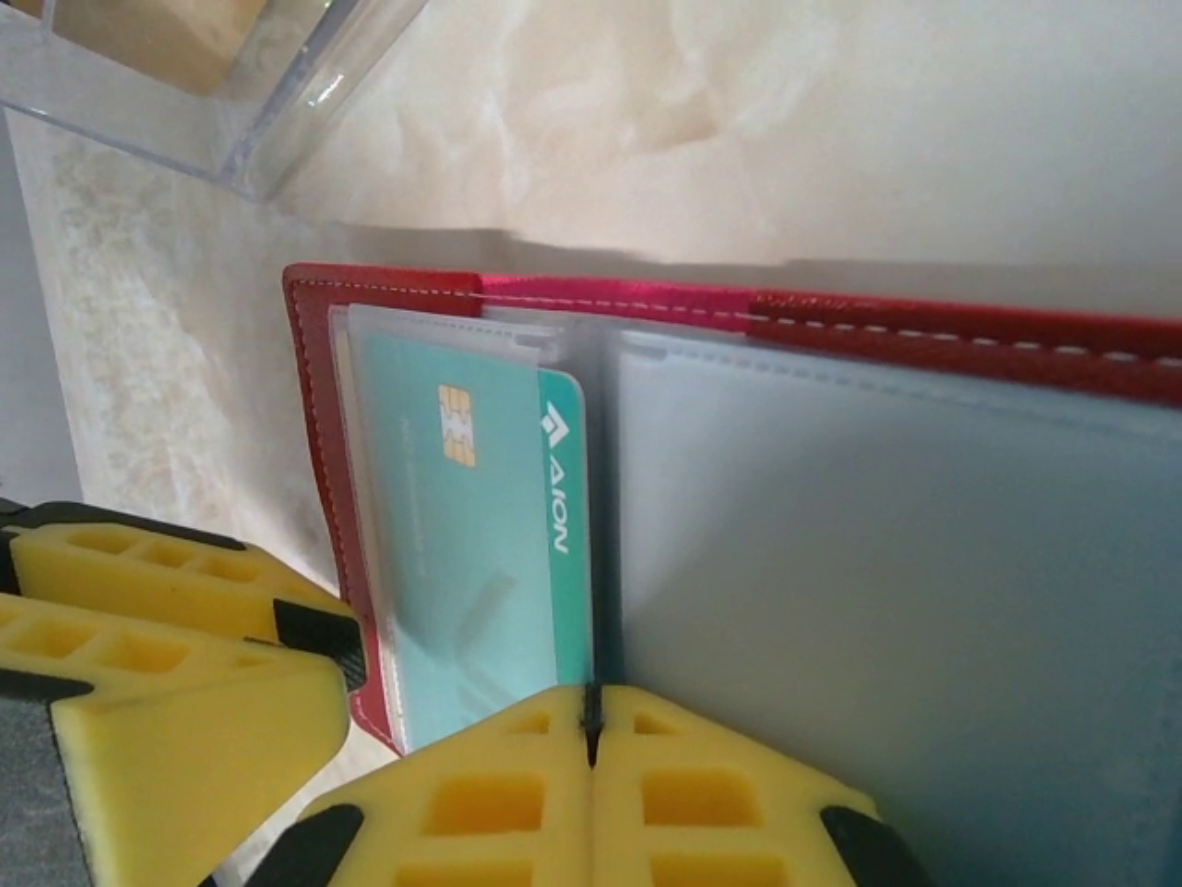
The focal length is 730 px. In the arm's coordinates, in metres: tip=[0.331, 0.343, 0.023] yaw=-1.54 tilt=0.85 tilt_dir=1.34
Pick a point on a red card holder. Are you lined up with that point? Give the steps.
Red card holder: at (1101, 355)
Spot straight below the gripper: (653, 693)
Offset right in the picture: about 0.045 m
Offset up in the picture: about 0.052 m
Picture right, in the arm's axes = (cos(yaw), sin(yaw)) = (cos(-1.54), sin(-1.54)) = (0.031, -1.000)
Picture up, in the arm's axes = (-sin(yaw), cos(yaw)) = (1.000, 0.031)
Move = offset right * picture right + offset up * picture up = 0.045 * (0.031, -1.000) + 0.052 * (1.000, 0.031) = (0.053, -0.043) m
Target = tip + move = (0.331, 0.343) + (0.053, -0.043) = (0.384, 0.300) m
Length of the move = sqrt(0.053^2 + (-0.043)^2) = 0.068 m
Lined up (within 0.02 m)? 0.068 >= 0.02, so no
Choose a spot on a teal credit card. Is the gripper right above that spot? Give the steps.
Teal credit card: at (477, 435)
Spot straight below the gripper: (653, 693)
Offset right in the picture: about -0.026 m
Offset up in the picture: about 0.035 m
Picture right, in the arm's axes = (cos(yaw), sin(yaw)) = (cos(-1.54), sin(-1.54)) = (0.031, -1.000)
Picture up, in the arm's axes = (-sin(yaw), cos(yaw)) = (1.000, 0.031)
Move = offset right * picture right + offset up * picture up = -0.026 * (0.031, -1.000) + 0.035 * (1.000, 0.031) = (0.034, 0.027) m
Target = tip + move = (0.331, 0.343) + (0.034, 0.027) = (0.365, 0.370) m
Length of the move = sqrt(0.034^2 + 0.027^2) = 0.043 m
Lined up (within 0.02 m)? 0.043 >= 0.02, so no
